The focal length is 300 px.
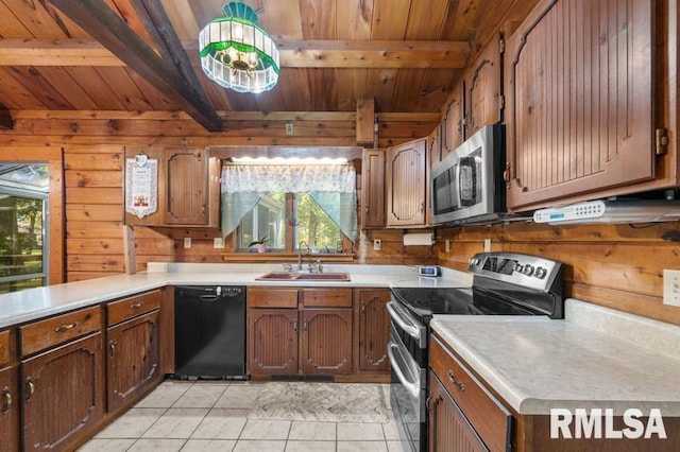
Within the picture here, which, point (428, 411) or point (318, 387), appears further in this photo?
point (318, 387)

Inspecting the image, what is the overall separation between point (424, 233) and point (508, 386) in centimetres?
215

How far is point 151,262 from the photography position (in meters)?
3.01

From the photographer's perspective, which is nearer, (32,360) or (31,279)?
(32,360)

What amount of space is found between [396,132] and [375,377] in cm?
229

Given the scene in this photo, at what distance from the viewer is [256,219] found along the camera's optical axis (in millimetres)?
3182

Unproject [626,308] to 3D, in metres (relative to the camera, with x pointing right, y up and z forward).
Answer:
(1.04, -0.30, 1.08)

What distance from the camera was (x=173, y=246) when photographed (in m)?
3.03

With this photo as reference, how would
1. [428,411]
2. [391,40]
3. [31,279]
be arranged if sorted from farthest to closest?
[31,279], [391,40], [428,411]

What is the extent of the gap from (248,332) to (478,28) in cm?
293

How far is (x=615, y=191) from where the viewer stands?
2.70ft

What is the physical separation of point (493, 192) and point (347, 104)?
1994 millimetres

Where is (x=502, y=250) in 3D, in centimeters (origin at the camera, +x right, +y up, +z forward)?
(104, -16, 192)

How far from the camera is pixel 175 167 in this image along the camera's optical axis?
2.72 m

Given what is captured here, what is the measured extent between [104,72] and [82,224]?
58.4 inches

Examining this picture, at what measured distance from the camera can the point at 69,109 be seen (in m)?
3.01

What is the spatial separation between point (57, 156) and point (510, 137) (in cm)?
395

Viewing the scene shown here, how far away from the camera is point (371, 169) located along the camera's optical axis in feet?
9.02

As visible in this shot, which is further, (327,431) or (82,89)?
(82,89)

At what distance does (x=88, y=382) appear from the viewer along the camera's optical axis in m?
1.76

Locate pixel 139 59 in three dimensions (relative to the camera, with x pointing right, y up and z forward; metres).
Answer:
(-1.27, 1.06, 1.91)

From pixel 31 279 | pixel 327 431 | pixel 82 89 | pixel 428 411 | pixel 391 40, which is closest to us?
pixel 428 411

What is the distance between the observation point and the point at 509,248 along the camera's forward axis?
1.84 metres
